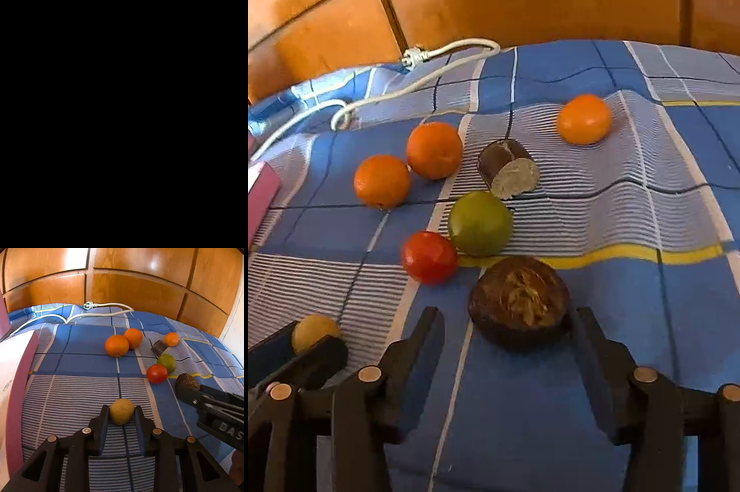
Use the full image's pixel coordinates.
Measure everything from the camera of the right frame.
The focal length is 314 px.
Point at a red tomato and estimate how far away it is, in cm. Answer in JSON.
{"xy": [430, 257], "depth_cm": 14.5}
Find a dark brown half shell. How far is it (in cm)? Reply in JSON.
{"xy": [519, 303], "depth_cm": 12.0}
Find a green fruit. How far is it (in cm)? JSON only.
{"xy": [481, 224], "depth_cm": 14.9}
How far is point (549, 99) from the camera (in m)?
0.250
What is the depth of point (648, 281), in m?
0.134
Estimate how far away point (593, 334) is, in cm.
9.7
